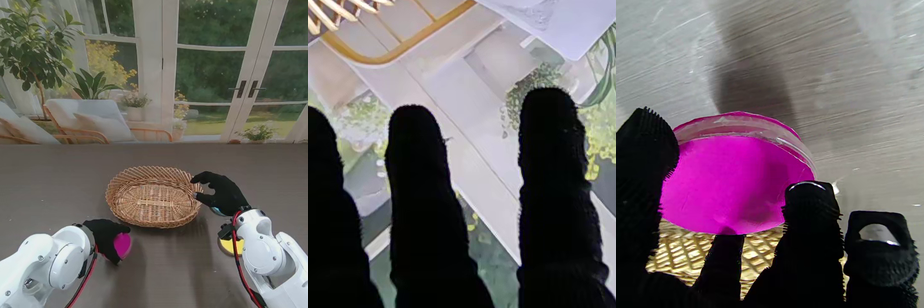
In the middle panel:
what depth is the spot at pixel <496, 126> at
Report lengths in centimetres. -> 52 centimetres
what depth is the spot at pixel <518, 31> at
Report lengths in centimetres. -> 55 centimetres
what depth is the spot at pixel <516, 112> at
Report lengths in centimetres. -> 53 centimetres
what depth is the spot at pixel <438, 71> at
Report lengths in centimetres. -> 51 centimetres
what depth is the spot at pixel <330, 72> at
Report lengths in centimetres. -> 49 centimetres
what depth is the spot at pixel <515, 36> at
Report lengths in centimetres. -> 55 centimetres
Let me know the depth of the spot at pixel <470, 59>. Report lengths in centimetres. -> 53 centimetres
